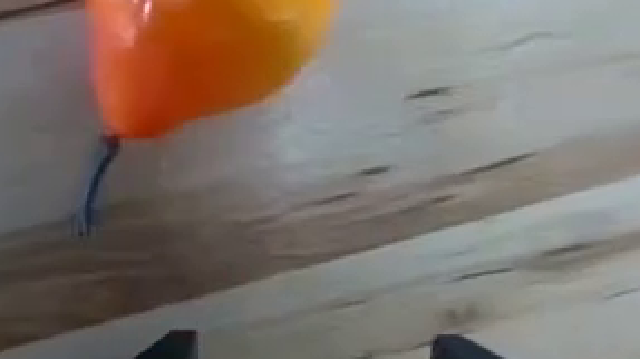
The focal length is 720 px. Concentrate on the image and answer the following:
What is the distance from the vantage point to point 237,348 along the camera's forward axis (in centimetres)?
11.0

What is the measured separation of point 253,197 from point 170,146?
0.57 inches

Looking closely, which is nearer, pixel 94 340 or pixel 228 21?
pixel 228 21

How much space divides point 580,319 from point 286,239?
5.6cm

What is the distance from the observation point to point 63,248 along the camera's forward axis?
0.100 metres

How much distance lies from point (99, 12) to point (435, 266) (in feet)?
0.220

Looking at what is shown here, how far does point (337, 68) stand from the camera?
111 millimetres

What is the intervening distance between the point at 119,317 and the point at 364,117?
0.157 ft

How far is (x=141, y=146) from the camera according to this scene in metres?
0.103

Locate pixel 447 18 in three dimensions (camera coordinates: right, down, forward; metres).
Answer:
(0.019, -0.024, 0.116)

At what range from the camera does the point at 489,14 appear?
0.387 feet

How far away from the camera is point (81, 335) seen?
0.336ft

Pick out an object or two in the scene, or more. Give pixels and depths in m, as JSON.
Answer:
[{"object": "dark stalk", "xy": [101, 166], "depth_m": 0.099}]

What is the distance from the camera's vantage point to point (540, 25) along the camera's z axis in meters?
0.121

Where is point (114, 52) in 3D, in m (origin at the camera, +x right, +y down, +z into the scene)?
(-0.023, -0.014, 0.081)

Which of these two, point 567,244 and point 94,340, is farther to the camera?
point 567,244

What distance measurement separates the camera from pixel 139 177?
0.338ft
